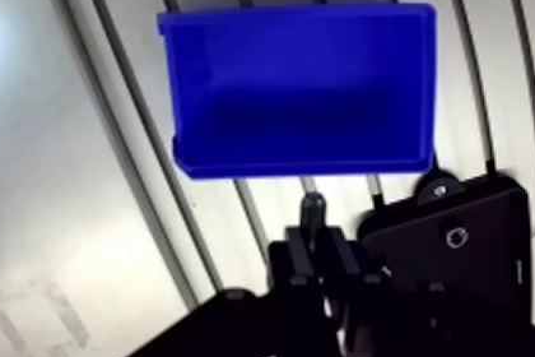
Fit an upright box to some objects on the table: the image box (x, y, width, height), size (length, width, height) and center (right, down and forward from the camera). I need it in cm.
- blue plastic bin: [159, 4, 277, 174], [16.3, 10.3, 6.8], [1.9, -6.1, 31.2] cm

